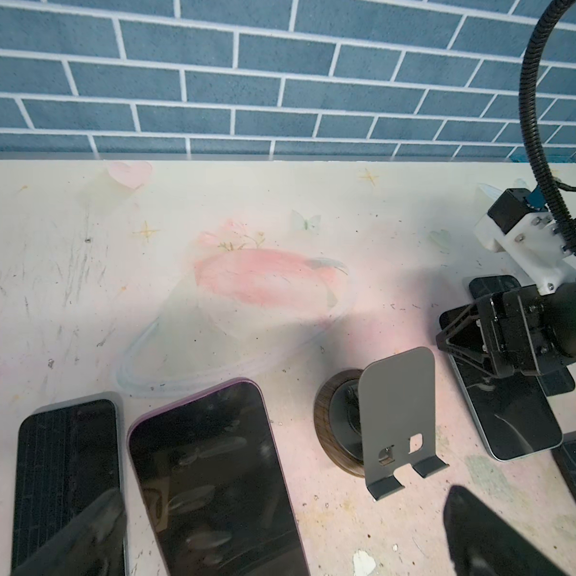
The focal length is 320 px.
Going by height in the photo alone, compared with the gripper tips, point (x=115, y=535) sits lower.
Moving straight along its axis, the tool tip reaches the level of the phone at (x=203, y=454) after 5.9cm.
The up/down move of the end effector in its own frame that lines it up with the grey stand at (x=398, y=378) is 6.0cm down.
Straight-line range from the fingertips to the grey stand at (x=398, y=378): 17.1cm.
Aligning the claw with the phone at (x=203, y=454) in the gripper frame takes 3.9cm to the left and 4.8cm down.
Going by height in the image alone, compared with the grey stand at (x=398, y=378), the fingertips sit lower.
